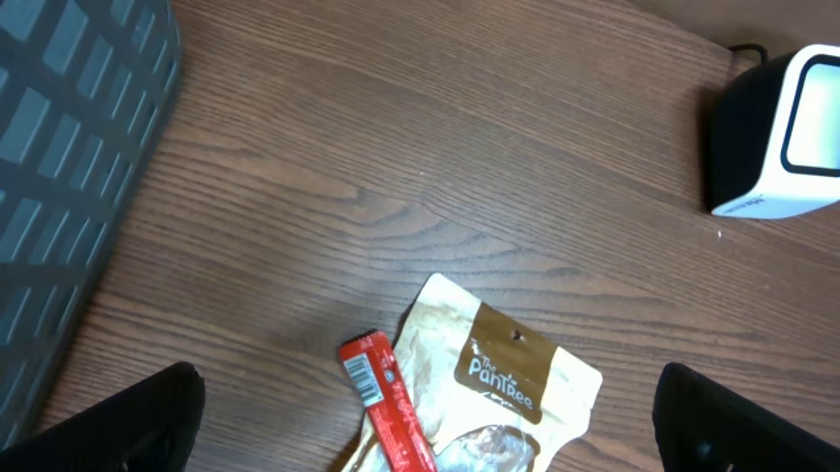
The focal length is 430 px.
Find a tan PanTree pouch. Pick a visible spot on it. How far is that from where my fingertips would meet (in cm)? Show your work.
Where the fingertips would meet: at (417, 388), depth ≈ 9.5 cm
Tan PanTree pouch: at (503, 391), depth ≈ 29.2 cm
Forward = object depth - fingertip depth = 29.2 - 9.5 = 19.7 cm
Right of the fingertips ≈ 5.7 cm
Down from the fingertips ≈ 7.2 cm
Straight-line distance = sqrt(forward^2 + right^2 + down^2) = sqrt(19.7^2 + 5.7^2 + 7.2^2) = 21.7 cm
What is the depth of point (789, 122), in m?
0.309
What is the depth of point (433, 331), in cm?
29.6
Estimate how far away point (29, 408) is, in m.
0.221
